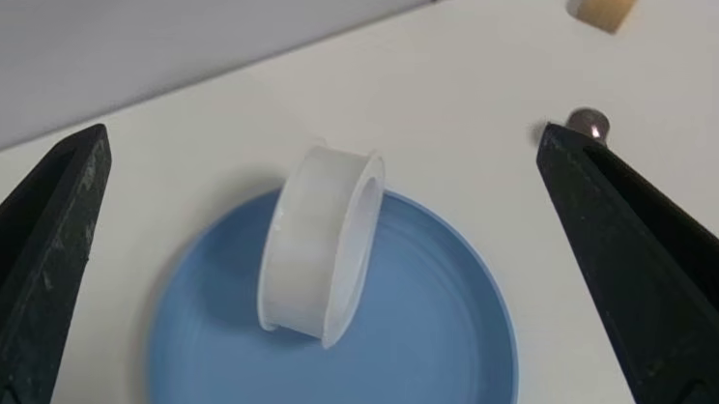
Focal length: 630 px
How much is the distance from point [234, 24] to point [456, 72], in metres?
0.161 m.
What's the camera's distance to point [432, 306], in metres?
0.373 m.
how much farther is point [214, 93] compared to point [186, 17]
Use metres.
0.059 m.
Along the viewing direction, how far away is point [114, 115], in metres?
0.441 m.
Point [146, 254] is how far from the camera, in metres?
0.395 m.
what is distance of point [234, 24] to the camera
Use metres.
0.412 m.
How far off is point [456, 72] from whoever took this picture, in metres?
0.452 m.
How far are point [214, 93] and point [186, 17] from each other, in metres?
0.071 m.
